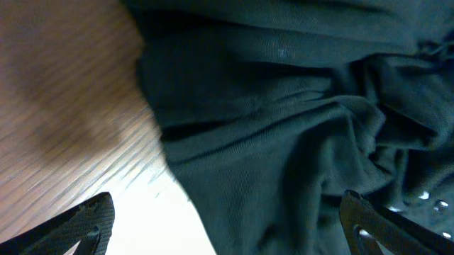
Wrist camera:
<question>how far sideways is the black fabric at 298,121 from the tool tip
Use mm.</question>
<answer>52 mm to the right</answer>
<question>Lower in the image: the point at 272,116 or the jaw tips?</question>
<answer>The jaw tips</answer>
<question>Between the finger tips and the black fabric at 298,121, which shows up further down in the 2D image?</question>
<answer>The finger tips</answer>
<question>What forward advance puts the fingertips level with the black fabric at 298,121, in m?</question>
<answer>About 0.079 m</answer>
